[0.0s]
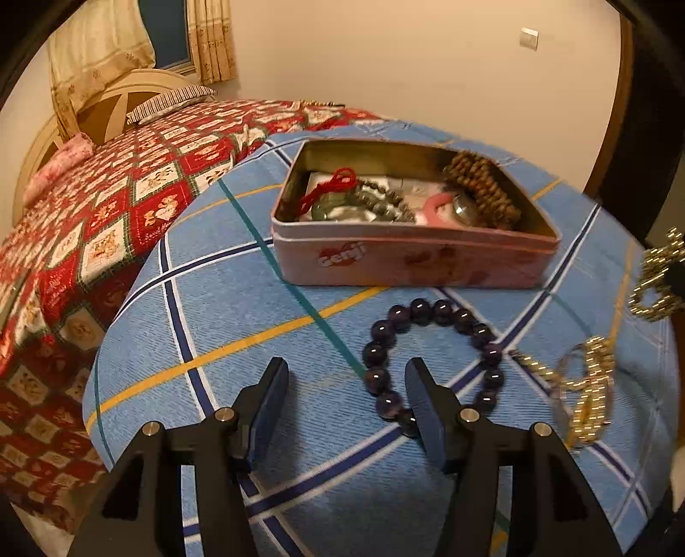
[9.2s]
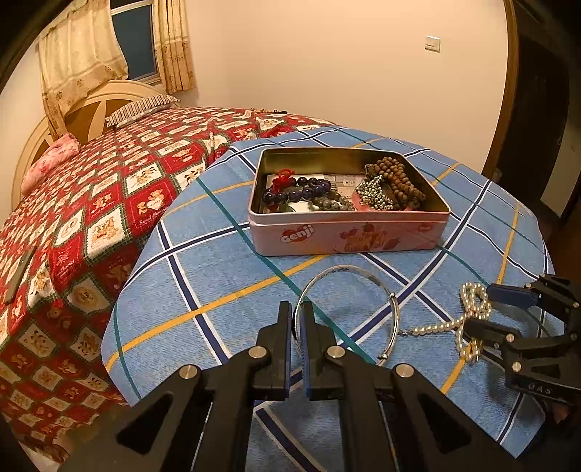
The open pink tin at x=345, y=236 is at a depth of 7 inches.
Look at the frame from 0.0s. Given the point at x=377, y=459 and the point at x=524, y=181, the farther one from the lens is the point at x=524, y=181.
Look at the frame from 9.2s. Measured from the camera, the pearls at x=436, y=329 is 6 inches away.
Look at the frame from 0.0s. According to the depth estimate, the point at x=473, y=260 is 6 inches from the camera.
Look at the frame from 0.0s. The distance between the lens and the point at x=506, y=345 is 5 inches.
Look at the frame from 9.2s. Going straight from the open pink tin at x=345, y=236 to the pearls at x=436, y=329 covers 4 inches.
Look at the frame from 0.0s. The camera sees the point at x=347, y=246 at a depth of 6 inches.
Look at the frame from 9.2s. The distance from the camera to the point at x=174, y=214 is 9 inches.
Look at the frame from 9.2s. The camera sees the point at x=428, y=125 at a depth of 37 inches.
